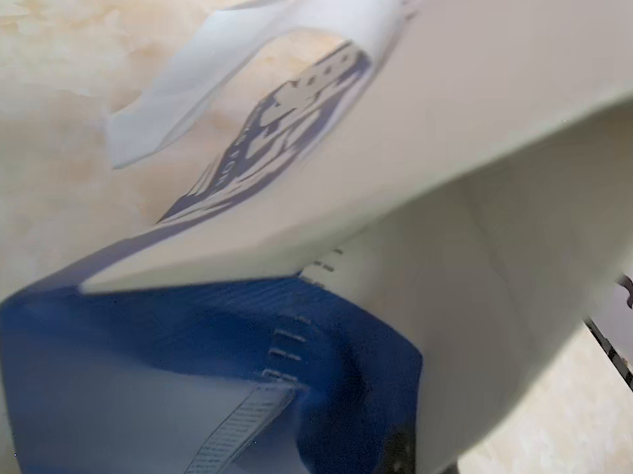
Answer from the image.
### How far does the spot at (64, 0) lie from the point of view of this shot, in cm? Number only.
34.8

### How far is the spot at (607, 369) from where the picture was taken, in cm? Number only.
40.9

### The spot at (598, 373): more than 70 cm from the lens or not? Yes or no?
No.

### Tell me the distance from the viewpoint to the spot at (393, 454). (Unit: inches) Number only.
3.1

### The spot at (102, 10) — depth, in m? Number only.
0.360

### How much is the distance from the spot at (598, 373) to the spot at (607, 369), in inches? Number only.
0.8

